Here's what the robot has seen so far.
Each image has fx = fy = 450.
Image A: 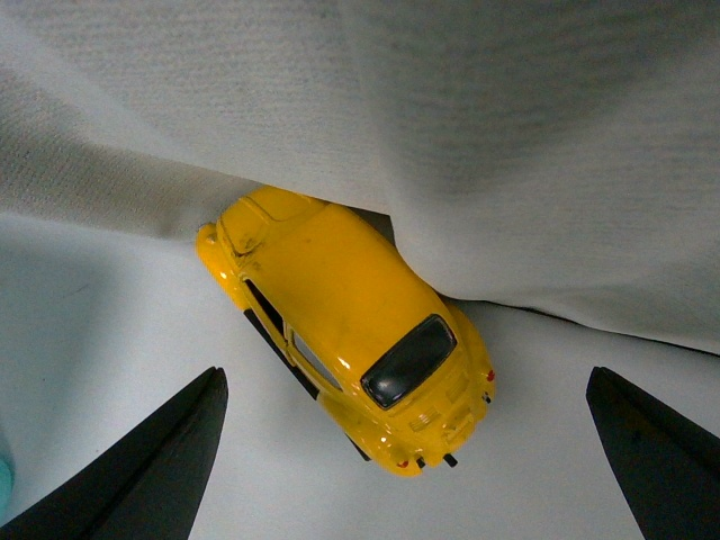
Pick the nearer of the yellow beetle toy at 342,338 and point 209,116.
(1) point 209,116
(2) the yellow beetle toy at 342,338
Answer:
1
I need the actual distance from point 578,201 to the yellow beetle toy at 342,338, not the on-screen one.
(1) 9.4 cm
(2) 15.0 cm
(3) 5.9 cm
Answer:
3
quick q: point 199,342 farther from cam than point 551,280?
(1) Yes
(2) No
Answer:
1
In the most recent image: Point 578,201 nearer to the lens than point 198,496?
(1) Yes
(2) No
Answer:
1
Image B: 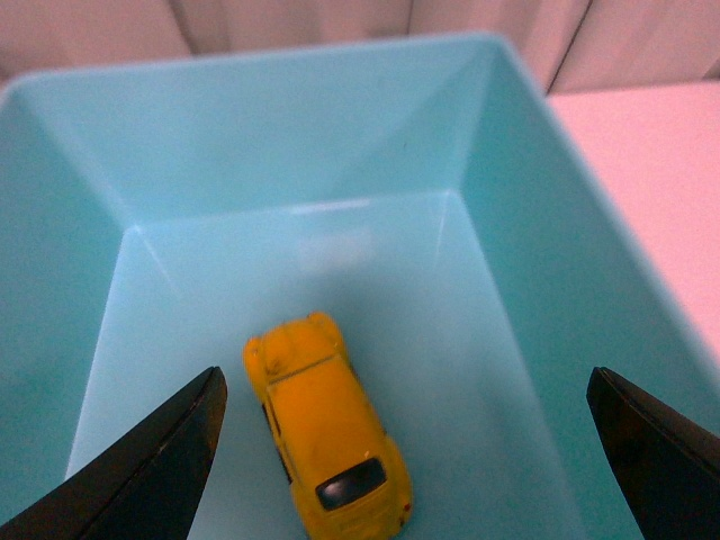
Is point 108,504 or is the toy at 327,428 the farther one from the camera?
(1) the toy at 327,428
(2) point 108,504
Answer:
1
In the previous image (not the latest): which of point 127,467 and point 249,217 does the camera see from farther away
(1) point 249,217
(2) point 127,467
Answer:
1
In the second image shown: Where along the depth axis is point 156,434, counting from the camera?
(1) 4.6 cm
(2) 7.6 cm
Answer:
2
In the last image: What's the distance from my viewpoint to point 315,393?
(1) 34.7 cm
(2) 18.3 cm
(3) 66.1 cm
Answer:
2
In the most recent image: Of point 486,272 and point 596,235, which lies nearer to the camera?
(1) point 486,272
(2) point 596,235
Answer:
2
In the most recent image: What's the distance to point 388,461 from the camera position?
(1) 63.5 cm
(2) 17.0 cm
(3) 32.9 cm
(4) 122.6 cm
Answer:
2
